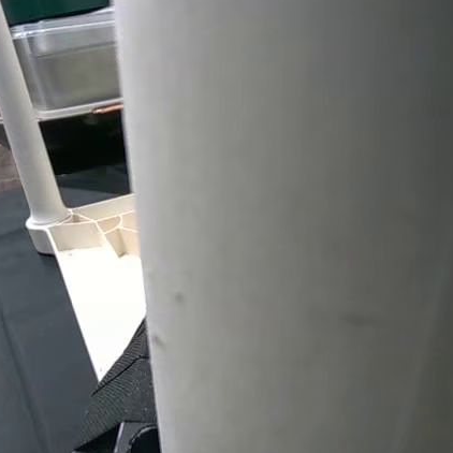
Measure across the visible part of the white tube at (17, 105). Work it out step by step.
Physical span ≈ 3.1 cm
Edges: (0, 111), (31, 102)
Apparent span = sqrt((31 - 0)^2 + (111 - 102)^2) = 32 px
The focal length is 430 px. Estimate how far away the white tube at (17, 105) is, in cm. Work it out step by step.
Distance from the camera = focal length * physical span / apparent span = 430 * 3.1 / 32 = 41.7 cm
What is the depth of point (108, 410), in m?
0.07
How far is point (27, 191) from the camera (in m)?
0.48
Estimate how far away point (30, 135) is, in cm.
45.0
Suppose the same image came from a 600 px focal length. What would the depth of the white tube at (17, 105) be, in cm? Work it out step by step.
Distance from the camera = focal length * physical span / apparent span = 600 * 3.1 / 32 = 58.1 cm
